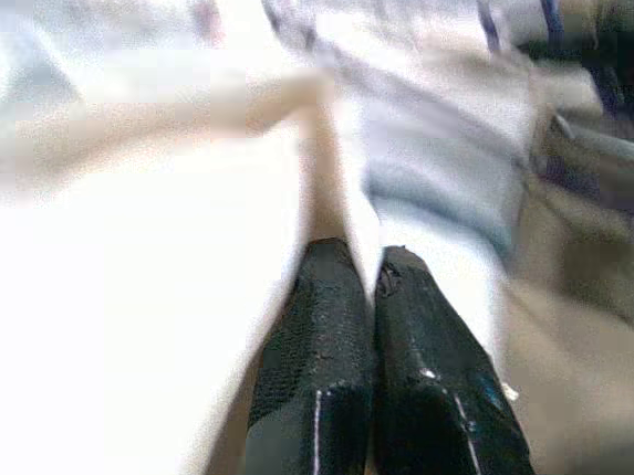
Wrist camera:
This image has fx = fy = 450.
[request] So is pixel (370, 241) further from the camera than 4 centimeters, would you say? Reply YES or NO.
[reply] YES
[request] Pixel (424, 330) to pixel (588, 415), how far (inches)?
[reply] 41.1 inches
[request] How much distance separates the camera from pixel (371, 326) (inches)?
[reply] 2.7 inches
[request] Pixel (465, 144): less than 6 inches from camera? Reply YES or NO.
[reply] NO
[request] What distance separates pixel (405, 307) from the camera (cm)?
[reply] 6.7 centimeters
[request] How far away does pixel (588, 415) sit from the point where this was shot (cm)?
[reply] 89.9 centimeters
